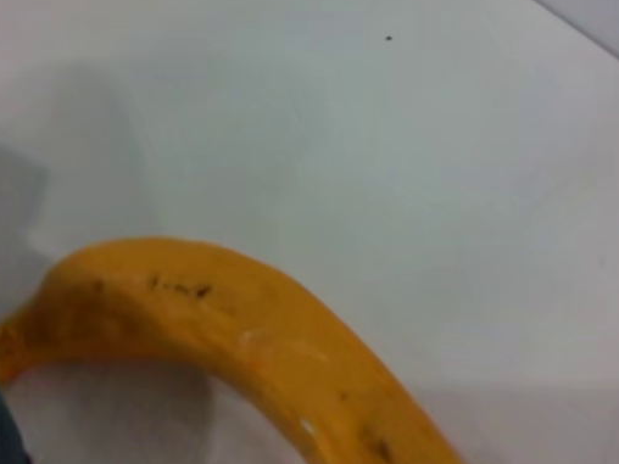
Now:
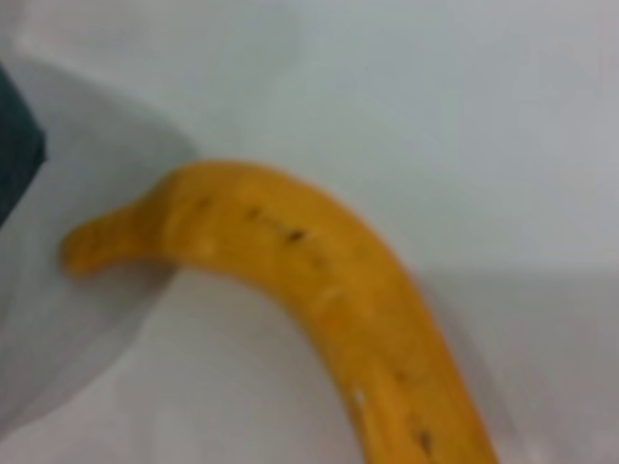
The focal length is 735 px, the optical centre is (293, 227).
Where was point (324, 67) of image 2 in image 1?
[379, 311]
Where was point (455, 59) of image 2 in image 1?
[524, 318]
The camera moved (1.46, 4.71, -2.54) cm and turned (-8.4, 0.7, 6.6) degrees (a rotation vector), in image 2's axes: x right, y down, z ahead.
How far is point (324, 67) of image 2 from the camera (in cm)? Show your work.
In image 1: (379, 311)
Lens distortion: small
With the camera's turn undone = (379, 311) rotated by (8.4, -0.7, -6.6) degrees = (372, 193)
Parallax in y = 193 − 67 = 126 px
Pixels from centre = 193 − 227 = -34 px
Depth = (focal length × move down − pixels from centre × move ahead) / parallax = (735 × 4.71 − (-34) × (-2.54)) / 126 = (3461.85 − 86.36) / 126 = 3375.49 / 126 = 26.8 cm
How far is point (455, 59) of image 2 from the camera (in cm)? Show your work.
In image 1: (524, 318)
Lens distortion: small
With the camera's turn undone = (524, 318) rotated by (8.4, -0.7, -6.6) degrees = (516, 184)
Parallax in y = 184 − 59 = 125 px
Pixels from centre = 184 − 227 = -43 px
Depth = (focal length × move down − pixels from centre × move ahead) / parallax = (735 × 4.71 − (-43) × (-2.54)) / 125 = (3461.85 − 109.22) / 125 = 3352.63 / 125 = 26.8 cm
